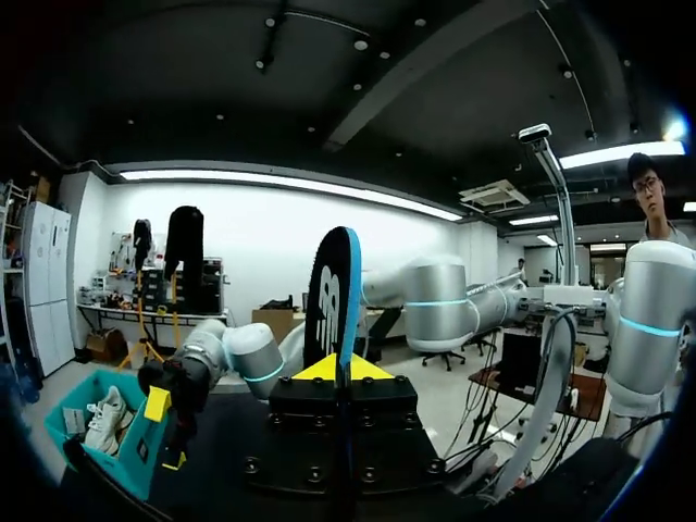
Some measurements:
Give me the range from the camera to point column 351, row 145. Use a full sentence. The distance between the lens and point column 351, row 145 is 3.24 metres.
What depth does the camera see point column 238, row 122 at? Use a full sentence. Point column 238, row 122 sits 2.48 metres from the camera.
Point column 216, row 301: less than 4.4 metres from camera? yes
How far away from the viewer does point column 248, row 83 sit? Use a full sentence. From the viewpoint of this photo, point column 248, row 83 is 1.80 metres away.
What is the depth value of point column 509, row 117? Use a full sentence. Point column 509, row 117 is at a depth of 1.82 metres.
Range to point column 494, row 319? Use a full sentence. The camera is separated from point column 494, row 319 by 0.45 metres.
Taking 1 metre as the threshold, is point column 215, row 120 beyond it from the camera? yes
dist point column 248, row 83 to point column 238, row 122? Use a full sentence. The actual distance between point column 248, row 83 and point column 238, row 122 is close to 0.79 metres.
